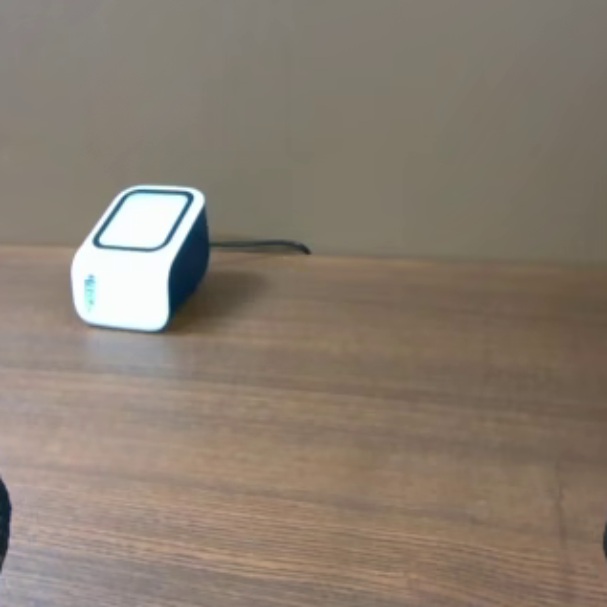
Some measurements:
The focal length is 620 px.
Can the hand, opened 8 centimetres, get around the white barcode scanner near (142, 257)?
[A] No [B] Yes
=> [A] No
Can you tell how far the white barcode scanner near (142, 257) is from the camera?
[A] 79 centimetres [B] 50 centimetres [C] 20 centimetres [D] 31 centimetres
=> [B] 50 centimetres
